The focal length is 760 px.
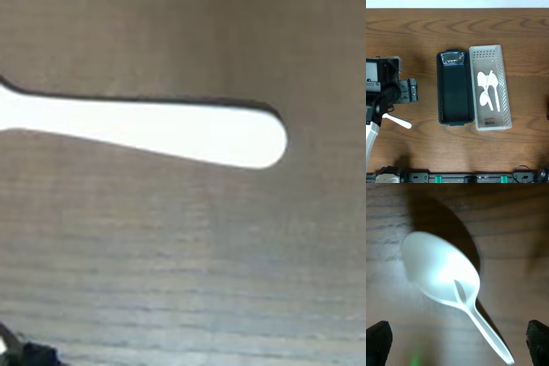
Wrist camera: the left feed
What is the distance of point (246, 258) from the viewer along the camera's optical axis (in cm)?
30.1

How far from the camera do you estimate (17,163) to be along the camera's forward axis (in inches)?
12.23

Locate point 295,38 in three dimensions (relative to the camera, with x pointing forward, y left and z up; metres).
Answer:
(0.300, -0.045, 0.058)

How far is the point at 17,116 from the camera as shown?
0.310 m

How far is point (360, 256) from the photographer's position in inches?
11.67

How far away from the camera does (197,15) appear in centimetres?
30.4

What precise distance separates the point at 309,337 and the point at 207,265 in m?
0.049

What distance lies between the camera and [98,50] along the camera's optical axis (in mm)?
308

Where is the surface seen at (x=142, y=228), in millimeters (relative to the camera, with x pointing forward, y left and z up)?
(306, 14, -17)

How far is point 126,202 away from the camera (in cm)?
30.6

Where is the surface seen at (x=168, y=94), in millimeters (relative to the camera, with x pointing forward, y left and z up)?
(305, 5, 35)

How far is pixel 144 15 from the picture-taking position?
306 mm

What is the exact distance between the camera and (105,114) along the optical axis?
1.007ft
